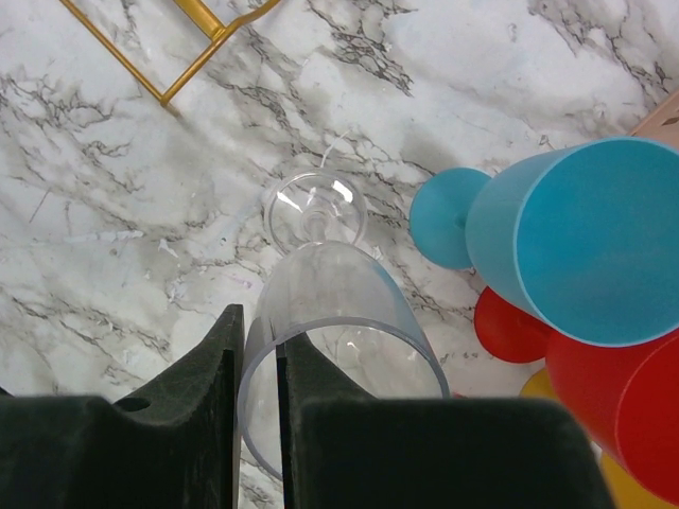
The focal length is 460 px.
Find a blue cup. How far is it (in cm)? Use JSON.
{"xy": [586, 232], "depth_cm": 23.9}
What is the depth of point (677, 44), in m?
0.32
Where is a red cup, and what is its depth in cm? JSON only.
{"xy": [644, 391], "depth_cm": 19.1}
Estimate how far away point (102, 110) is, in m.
0.33
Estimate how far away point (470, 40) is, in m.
0.32
